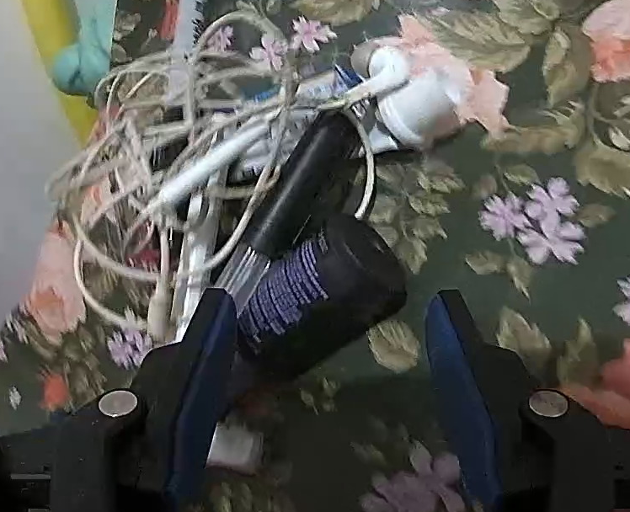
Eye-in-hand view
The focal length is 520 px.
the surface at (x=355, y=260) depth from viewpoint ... 4.9 in
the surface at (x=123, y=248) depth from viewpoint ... 7.1 in
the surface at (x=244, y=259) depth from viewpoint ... 5.6 in
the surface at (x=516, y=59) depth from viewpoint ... 5.5 in
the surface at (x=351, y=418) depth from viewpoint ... 5.2 in
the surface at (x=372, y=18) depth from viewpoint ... 6.0 in
